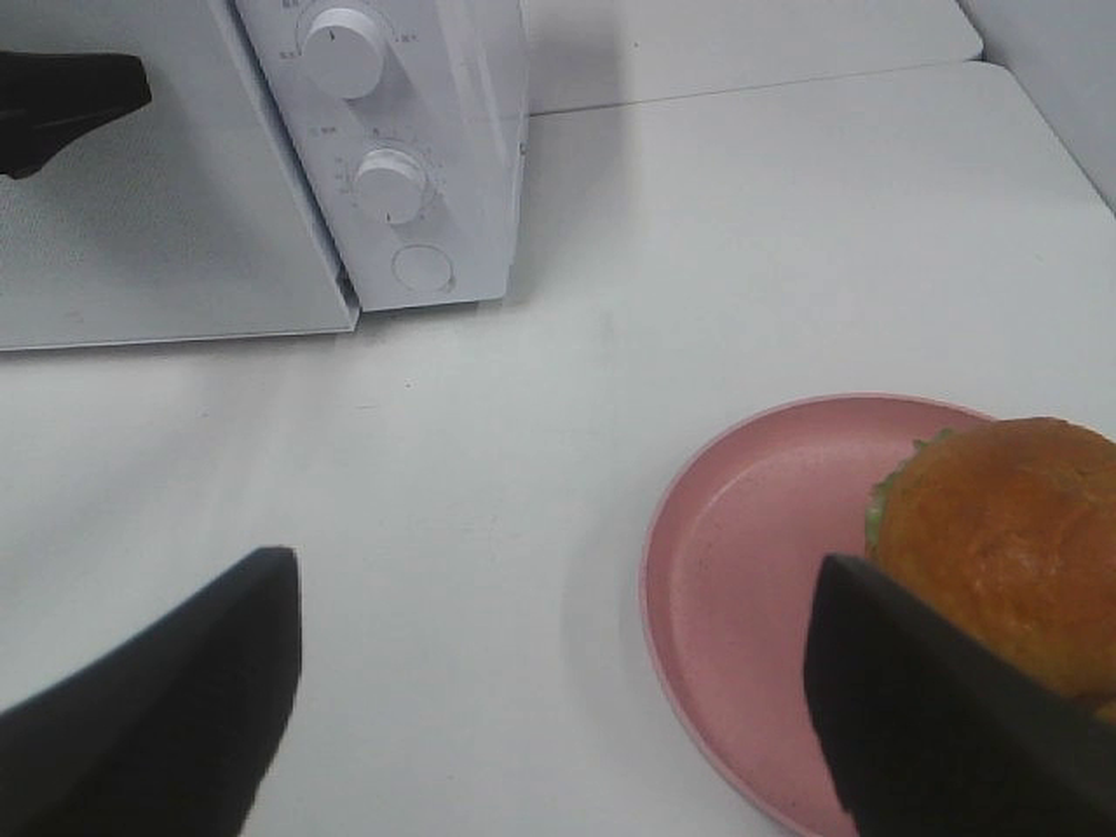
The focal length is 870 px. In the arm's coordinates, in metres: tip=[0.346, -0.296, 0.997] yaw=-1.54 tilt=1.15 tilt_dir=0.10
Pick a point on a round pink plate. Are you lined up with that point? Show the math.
Round pink plate: pixel (731, 576)
Where the gripper would land if it went straight down: below the image
Error right in the image ≈ 0.048 m
Error up in the image ≈ 0.146 m
Image right, in the arm's axes = (cos(yaw), sin(yaw)) = (cos(-1.54), sin(-1.54)) = (0.031, -1.000)
Image up, in the arm's axes = (-sin(yaw), cos(yaw)) = (1.000, 0.031)
Move = error right × image right + error up × image up = 0.048 × (0.031, -1.000) + 0.146 × (1.000, 0.031) = (0.147, -0.043) m
Goal = tip + move = (0.346, -0.296) + (0.147, -0.043) = (0.493, -0.339) m
Length of the move = √(0.147² + (-0.043)²) = 0.153 m
Lined up (within 0.02 m)? 0.153 ≥ 0.02, so no
